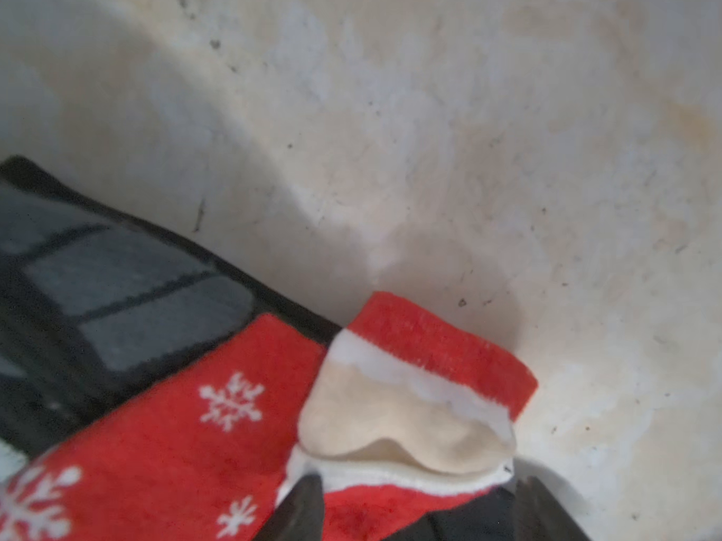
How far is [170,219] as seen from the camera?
10.9 cm

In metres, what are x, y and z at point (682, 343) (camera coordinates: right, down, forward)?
(0.100, 0.021, 0.097)

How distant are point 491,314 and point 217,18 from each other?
100mm

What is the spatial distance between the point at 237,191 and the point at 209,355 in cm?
4.3

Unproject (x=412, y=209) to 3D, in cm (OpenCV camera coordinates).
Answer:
(1.5, -1.6, 9.8)

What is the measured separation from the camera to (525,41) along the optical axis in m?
0.083

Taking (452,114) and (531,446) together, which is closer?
(452,114)

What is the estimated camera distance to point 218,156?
10.2 cm

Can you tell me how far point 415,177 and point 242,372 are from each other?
6.3cm

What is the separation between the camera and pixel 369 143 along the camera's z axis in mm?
95

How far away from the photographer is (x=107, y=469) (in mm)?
85

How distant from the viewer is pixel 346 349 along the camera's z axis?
0.091 m

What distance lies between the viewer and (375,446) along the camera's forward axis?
0.092 m

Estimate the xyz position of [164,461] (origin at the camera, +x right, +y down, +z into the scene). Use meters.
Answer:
(-0.044, 0.041, 0.086)

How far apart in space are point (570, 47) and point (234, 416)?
115mm

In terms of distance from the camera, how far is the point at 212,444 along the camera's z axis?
0.285ft

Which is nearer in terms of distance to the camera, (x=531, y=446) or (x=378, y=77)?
(x=378, y=77)

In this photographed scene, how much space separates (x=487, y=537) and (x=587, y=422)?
0.056 meters

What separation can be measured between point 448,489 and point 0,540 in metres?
0.100

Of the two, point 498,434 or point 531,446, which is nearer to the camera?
point 498,434

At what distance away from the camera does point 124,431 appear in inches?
3.32
